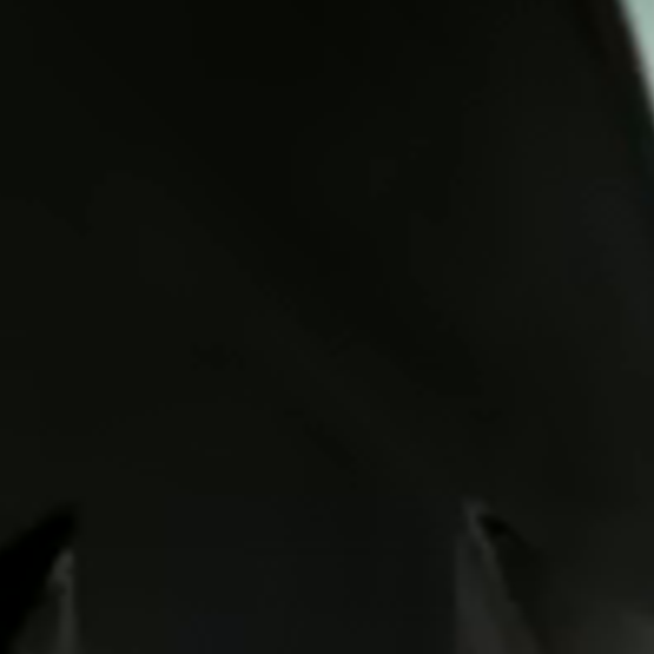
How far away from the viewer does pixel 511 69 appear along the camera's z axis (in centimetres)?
25.4

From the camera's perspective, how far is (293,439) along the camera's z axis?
0.284 metres

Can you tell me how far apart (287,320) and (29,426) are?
0.190 ft

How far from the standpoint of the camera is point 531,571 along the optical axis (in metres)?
0.176

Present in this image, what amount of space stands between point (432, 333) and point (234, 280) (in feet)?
0.123

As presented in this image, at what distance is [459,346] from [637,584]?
5.2 cm

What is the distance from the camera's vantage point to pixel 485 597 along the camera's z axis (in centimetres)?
18.0

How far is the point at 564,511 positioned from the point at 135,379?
0.083 meters

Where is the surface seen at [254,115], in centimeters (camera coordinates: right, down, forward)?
(-1.3, -3.8, 26.9)

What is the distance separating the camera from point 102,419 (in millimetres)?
292

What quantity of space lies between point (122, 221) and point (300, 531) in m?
0.068

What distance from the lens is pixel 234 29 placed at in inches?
10.43

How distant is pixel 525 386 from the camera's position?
0.883 ft

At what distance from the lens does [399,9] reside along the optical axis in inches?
10.09

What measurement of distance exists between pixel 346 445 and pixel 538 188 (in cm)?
6.1

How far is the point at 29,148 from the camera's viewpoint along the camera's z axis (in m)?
0.281

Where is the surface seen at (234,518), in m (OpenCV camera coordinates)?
(-0.018, 0.037, 0.292)

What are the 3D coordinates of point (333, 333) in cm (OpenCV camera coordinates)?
(0.1, 0.1, 27.7)
